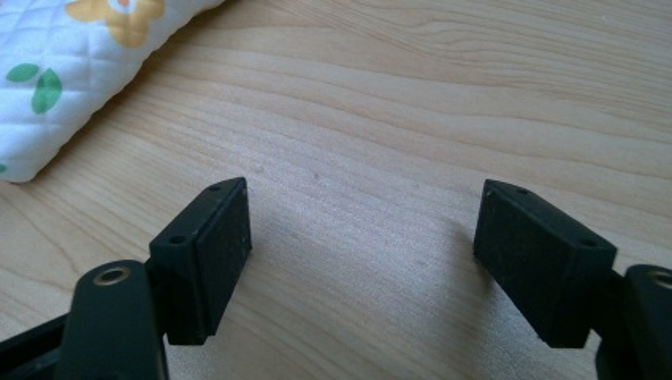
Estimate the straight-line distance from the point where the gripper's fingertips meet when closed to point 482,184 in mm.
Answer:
41

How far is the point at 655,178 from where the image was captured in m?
0.114

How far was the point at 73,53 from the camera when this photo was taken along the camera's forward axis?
0.107 metres

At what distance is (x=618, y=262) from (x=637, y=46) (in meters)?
0.101

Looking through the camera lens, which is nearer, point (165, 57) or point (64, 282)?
point (64, 282)

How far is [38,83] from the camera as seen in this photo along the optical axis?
0.341ft

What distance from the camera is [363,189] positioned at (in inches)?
4.43

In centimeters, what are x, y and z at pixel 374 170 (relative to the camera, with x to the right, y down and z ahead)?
(1.4, -0.7, 11.6)

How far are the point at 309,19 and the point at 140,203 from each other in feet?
0.338

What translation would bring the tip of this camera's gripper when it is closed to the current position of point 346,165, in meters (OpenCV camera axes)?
(-0.005, -0.017, 0.004)

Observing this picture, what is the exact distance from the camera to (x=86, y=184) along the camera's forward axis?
0.113 meters

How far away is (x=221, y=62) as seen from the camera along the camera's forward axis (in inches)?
5.46

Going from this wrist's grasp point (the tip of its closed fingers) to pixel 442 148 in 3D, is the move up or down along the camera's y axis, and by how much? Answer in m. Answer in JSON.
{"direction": "up", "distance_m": 0.023}

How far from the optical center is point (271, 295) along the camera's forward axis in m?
0.097

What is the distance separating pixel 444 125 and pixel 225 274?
91 mm

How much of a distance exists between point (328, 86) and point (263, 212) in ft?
0.187

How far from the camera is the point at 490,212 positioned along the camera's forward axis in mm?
85

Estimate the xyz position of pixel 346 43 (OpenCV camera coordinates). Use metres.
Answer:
(0.005, -0.062, 0.144)

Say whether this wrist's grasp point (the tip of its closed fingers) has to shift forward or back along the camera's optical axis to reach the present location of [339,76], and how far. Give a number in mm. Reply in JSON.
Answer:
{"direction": "forward", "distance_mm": 23}

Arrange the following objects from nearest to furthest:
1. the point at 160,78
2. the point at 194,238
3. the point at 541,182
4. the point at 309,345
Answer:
the point at 194,238 < the point at 309,345 < the point at 541,182 < the point at 160,78

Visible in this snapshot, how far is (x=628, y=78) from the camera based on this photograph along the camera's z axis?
134mm

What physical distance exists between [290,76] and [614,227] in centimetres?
12.2

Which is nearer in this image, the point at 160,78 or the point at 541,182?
the point at 541,182

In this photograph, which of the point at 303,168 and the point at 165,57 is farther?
the point at 165,57

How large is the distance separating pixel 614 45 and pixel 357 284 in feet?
0.486

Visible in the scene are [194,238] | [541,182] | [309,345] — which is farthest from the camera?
[541,182]

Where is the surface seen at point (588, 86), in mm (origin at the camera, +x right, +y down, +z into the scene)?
(99, -41, 133)
